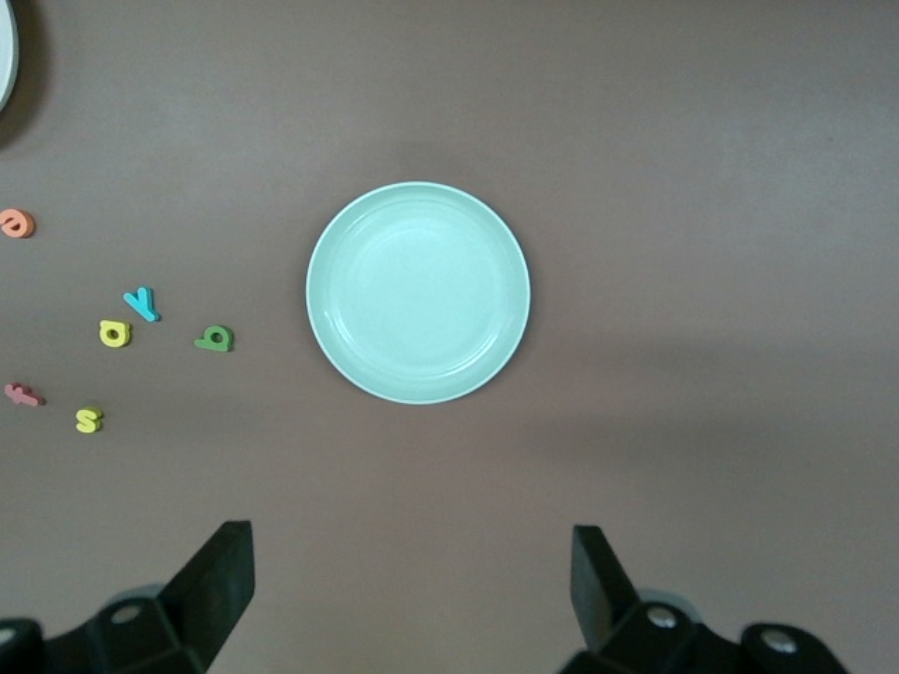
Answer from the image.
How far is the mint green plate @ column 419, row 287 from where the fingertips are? Roughly 14.0 inches.
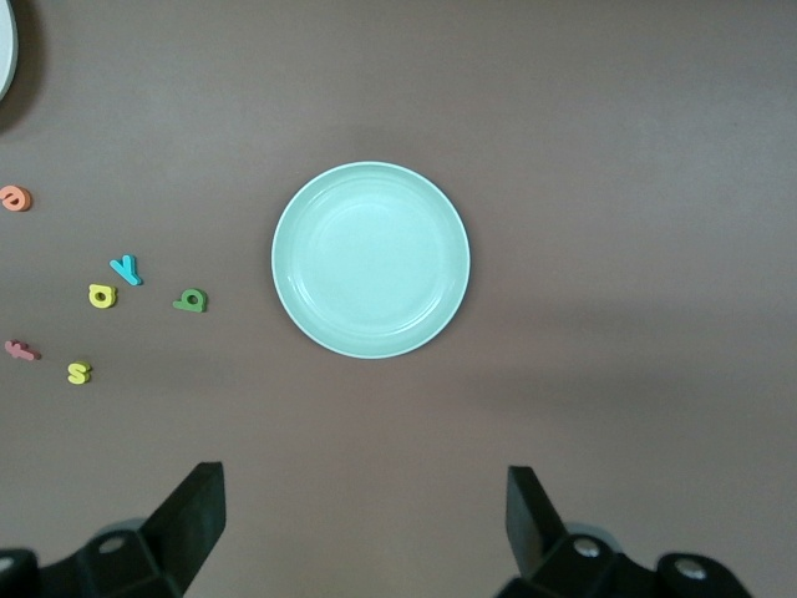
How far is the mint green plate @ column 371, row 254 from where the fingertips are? Roughly 14.0 inches.
